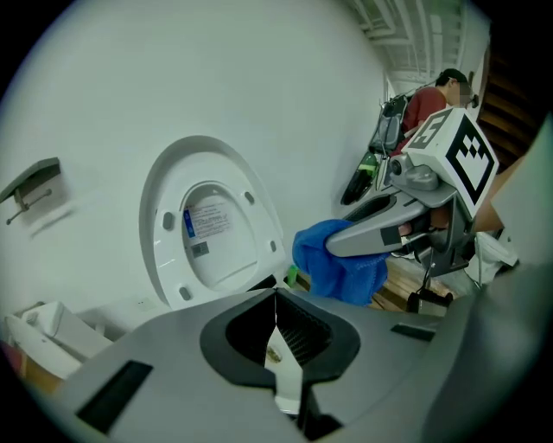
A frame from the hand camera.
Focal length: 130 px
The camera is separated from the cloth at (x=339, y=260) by 13.9 centimetres.
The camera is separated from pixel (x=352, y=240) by 11.8 centimetres.
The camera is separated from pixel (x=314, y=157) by 67.1 centimetres.
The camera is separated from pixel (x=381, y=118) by 45.0 centimetres.
